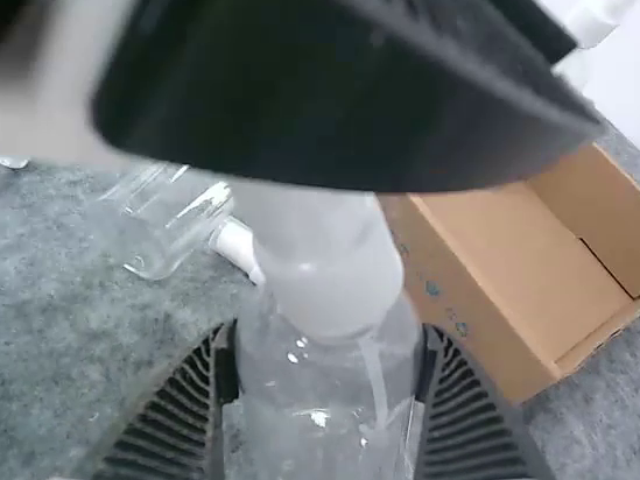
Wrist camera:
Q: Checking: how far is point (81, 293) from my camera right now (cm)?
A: About 22.7 cm
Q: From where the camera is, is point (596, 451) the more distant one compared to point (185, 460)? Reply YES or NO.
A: YES
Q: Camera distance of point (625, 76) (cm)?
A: About 43.3 cm
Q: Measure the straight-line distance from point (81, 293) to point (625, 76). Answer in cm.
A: About 44.4 cm
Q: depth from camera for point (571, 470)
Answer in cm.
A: About 24.8 cm
